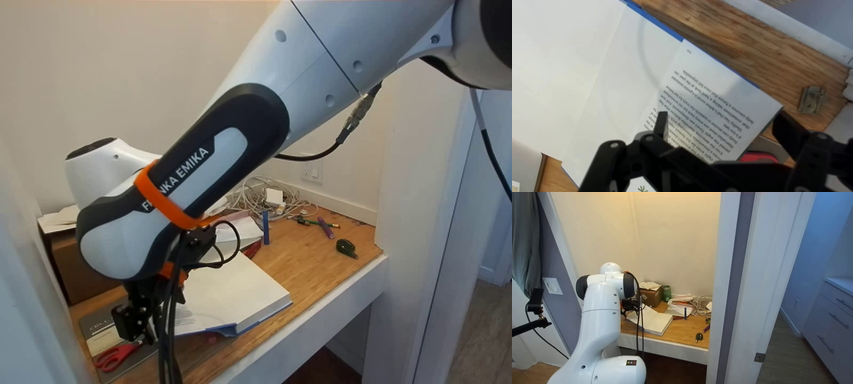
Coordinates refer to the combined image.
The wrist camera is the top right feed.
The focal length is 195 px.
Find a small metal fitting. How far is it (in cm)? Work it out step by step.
Pixel: (810, 102)
Opposite edges: (808, 113), (815, 85)
Size in pixels = √((815 - 808)² + (113 - 85)²) = 29 px
Physical size ≈ 3.5 cm
Distance from the camera = focal length · physical size / size in pixels = 195 · 3.5 / 29 = 23.5 cm
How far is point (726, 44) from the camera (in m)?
0.227
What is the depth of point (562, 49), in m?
0.220
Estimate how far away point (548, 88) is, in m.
0.238
